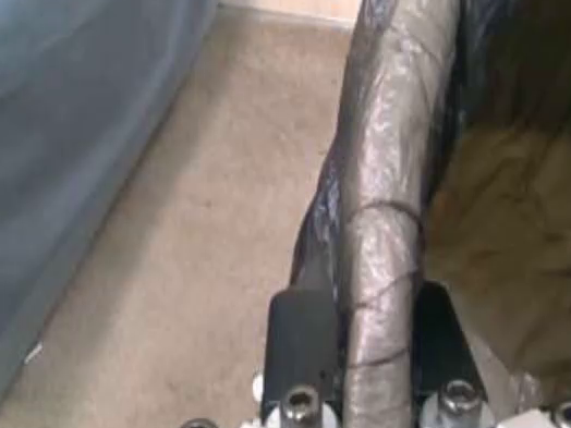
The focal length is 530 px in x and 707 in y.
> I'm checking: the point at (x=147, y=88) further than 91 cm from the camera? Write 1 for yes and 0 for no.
0
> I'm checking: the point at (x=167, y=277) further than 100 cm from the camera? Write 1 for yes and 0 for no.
0
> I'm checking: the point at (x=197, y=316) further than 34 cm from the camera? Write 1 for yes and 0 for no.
1
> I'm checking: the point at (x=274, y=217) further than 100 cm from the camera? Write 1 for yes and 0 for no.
0
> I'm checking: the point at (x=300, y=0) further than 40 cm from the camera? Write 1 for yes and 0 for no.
1
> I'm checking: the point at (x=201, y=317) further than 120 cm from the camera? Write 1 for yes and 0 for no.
0
